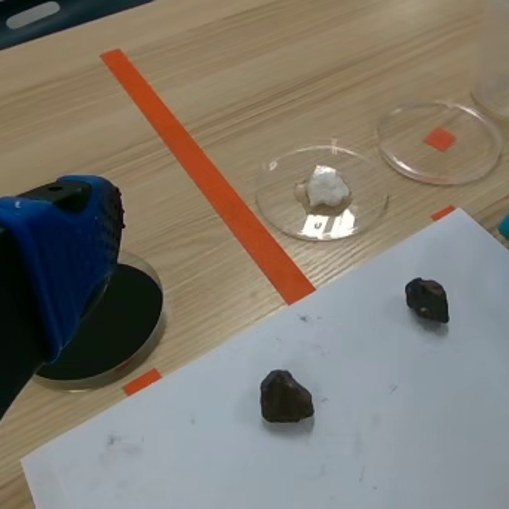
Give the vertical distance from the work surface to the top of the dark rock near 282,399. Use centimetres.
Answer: 2.1 centimeters
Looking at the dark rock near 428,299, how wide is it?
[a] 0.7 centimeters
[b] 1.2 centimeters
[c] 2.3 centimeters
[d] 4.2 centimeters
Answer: c
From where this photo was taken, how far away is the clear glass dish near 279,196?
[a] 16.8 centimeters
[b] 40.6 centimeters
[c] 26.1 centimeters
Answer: b
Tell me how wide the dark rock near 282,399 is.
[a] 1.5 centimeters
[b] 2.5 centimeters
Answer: b
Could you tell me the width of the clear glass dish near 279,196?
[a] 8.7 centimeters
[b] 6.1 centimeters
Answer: a
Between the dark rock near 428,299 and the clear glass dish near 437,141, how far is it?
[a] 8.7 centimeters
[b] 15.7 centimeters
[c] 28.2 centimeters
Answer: b
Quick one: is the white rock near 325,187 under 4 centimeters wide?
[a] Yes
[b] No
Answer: a
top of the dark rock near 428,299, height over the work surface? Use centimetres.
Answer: 2.1 centimeters
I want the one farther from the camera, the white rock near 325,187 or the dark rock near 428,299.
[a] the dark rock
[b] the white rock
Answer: b
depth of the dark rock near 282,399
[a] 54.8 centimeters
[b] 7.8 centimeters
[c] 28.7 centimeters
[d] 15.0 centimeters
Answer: c
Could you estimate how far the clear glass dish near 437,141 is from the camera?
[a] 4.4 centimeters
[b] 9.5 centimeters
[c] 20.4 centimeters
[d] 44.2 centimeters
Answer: d
